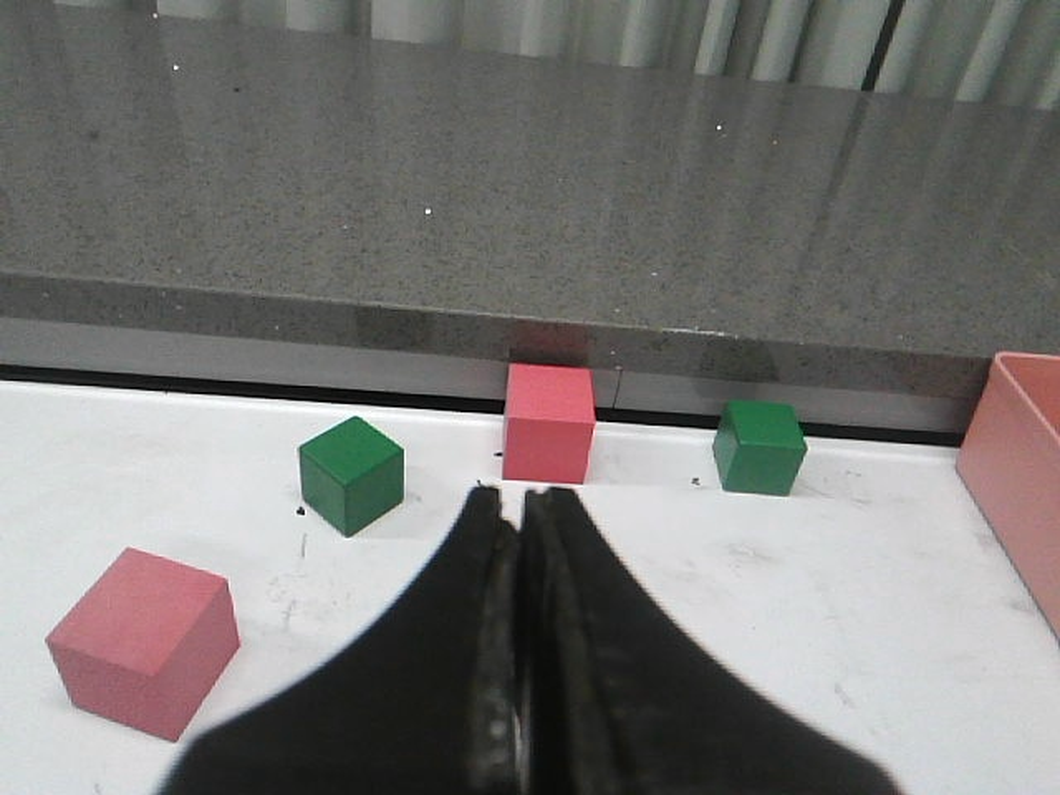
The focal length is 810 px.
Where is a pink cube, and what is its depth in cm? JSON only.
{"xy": [144, 645], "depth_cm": 38.8}
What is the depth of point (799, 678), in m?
0.477
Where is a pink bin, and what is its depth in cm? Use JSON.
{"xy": [1011, 451], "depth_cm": 56.3}
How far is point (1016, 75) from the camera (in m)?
1.132
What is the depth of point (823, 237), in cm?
73.2
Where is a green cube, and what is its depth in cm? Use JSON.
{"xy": [351, 467], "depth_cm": 50.9}
